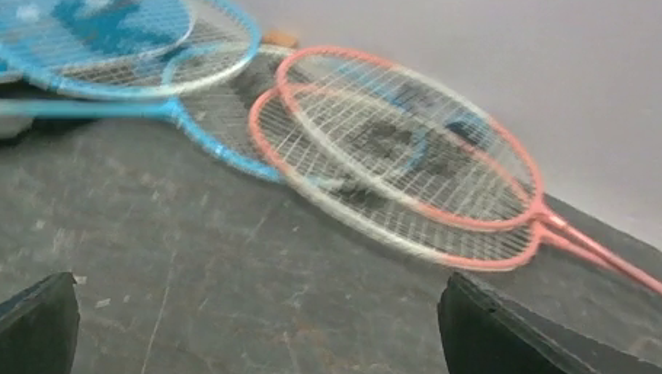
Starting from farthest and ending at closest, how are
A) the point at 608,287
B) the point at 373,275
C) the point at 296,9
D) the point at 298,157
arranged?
the point at 296,9 > the point at 608,287 > the point at 298,157 > the point at 373,275

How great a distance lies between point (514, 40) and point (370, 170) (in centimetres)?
20.2

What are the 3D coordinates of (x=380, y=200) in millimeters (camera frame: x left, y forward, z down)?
(-34, 460, 10)

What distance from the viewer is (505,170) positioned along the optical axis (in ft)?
1.829

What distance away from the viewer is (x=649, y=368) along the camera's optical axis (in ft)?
0.301

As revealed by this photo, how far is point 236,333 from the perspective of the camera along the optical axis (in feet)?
1.122

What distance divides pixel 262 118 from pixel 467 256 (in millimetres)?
189

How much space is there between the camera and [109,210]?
1.252ft

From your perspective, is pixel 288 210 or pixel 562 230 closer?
pixel 288 210

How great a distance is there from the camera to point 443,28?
593mm

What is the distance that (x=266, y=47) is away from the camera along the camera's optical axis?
2.009 ft

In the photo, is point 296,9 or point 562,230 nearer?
point 562,230

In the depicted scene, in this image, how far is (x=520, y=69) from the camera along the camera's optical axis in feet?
1.926

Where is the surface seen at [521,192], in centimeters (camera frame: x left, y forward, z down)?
(-15.5, 53.5, 0.5)

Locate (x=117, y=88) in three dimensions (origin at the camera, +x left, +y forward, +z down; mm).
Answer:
(157, 451, -73)

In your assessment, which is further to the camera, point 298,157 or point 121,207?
point 298,157

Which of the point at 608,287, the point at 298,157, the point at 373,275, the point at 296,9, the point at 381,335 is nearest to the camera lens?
the point at 381,335

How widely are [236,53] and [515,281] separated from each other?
30.6 cm

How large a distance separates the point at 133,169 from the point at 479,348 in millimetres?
340

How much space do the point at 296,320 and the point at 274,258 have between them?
1.97 inches

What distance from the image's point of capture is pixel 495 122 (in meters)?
0.615

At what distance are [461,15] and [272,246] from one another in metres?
0.301

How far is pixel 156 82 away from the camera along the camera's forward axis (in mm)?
479
